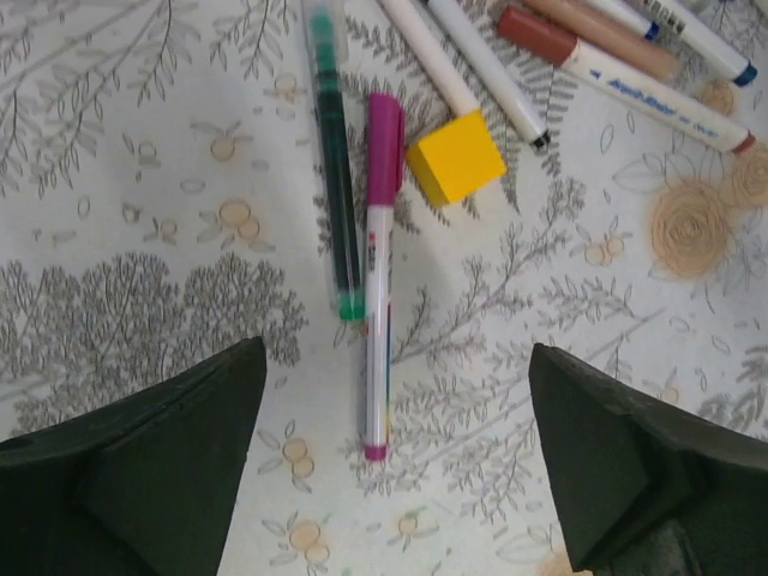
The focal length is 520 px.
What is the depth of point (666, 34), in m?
0.216
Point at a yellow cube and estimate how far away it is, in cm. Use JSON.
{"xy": [455, 161], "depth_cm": 18.3}
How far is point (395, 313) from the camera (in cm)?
21.0
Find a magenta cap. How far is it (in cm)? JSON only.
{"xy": [384, 108], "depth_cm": 19.0}
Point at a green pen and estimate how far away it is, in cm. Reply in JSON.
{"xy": [317, 45], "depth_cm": 18.8}
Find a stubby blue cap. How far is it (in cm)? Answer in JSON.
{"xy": [749, 75], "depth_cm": 21.2}
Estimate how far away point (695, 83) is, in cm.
22.4
